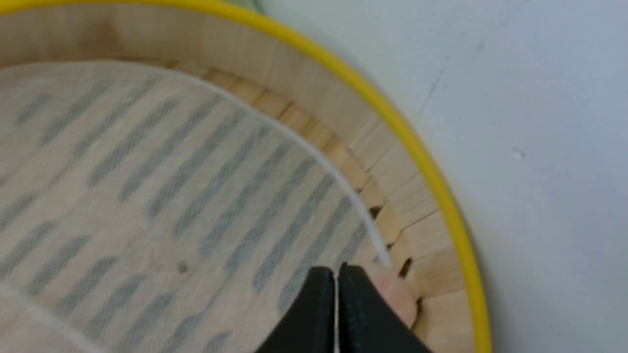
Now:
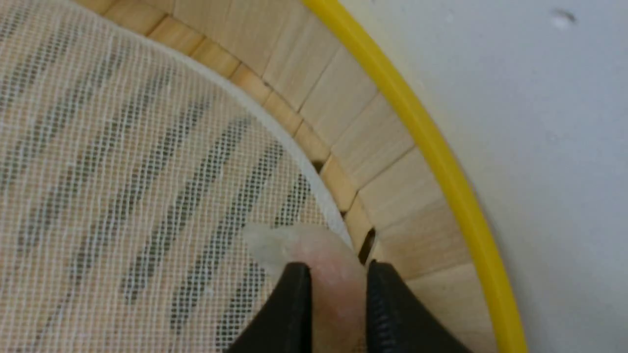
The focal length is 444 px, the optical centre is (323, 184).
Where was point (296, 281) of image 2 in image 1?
on the gripper
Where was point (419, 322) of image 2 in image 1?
on the gripper
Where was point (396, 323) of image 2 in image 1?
on the gripper
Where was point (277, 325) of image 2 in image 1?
on the gripper
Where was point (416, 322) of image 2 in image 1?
on the gripper
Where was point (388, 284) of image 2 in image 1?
on the gripper
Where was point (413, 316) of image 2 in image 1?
on the gripper
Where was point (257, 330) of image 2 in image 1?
on the gripper
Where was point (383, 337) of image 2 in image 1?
on the gripper
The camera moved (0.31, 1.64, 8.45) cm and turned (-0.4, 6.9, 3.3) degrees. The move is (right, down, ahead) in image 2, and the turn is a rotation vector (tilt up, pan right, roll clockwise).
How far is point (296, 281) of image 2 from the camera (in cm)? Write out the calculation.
Same point in image 1: it moves with the camera, so can't triangulate
Estimated depth ≈ 10.3 cm
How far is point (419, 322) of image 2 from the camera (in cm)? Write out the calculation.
Same point in image 1: it moves with the camera, so can't triangulate
Estimated depth ≈ 8.6 cm
